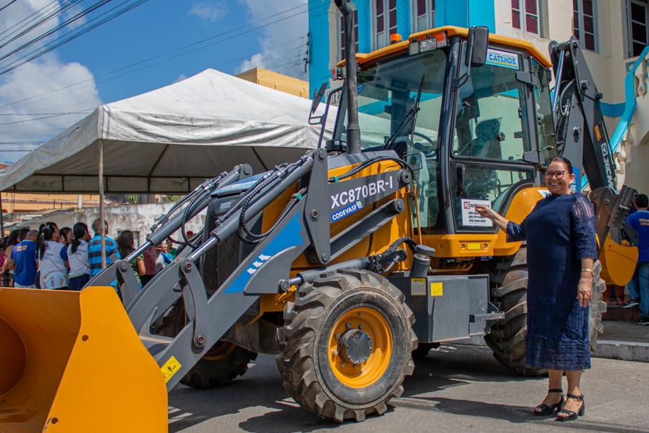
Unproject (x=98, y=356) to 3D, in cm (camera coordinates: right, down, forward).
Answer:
(-122, 76, 393)

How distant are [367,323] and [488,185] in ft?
6.32

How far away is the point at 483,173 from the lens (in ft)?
20.8

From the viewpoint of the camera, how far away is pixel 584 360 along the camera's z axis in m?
4.88

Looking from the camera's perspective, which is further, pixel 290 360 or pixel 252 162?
pixel 252 162

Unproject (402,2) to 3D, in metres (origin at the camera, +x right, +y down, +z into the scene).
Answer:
(1.77, -4.85, 16.27)

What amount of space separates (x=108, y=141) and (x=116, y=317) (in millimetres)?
7811

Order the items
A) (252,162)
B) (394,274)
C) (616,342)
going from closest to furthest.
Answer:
(394,274), (616,342), (252,162)

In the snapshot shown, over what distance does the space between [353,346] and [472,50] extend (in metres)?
2.58

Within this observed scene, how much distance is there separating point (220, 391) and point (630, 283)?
20.1 ft

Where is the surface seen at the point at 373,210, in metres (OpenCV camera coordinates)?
(0.41, -0.05, 5.95)

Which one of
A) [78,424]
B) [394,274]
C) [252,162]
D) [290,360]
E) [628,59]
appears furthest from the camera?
[628,59]

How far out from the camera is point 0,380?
5531 millimetres

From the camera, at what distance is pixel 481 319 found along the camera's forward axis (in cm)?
602

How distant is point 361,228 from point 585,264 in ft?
6.03

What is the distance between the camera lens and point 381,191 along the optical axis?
586 centimetres

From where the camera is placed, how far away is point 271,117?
11.5m

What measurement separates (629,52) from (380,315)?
13.1 metres

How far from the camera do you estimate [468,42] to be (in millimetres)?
5905

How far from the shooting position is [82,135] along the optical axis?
1034 centimetres

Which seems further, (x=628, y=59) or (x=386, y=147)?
(x=628, y=59)

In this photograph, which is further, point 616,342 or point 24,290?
point 616,342

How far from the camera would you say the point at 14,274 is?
11931 mm
